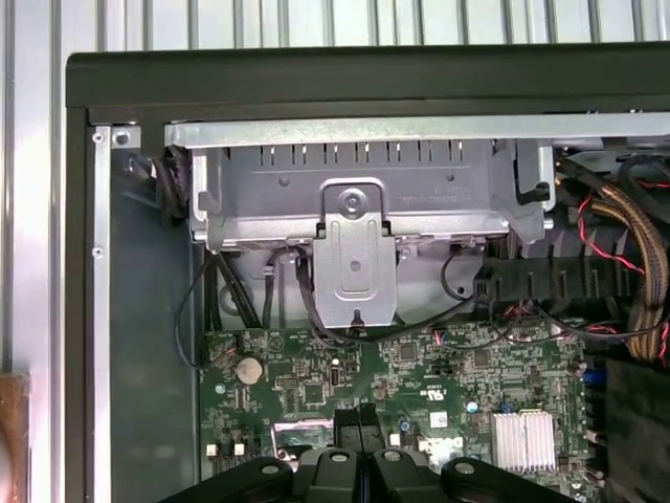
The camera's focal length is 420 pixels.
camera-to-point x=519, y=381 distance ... 325 mm
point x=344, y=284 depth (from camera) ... 245 mm
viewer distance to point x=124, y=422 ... 189 mm
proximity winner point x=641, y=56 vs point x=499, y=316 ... point x=641, y=56
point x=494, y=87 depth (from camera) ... 183 mm
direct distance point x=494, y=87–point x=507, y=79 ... 7 mm
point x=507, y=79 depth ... 183 mm
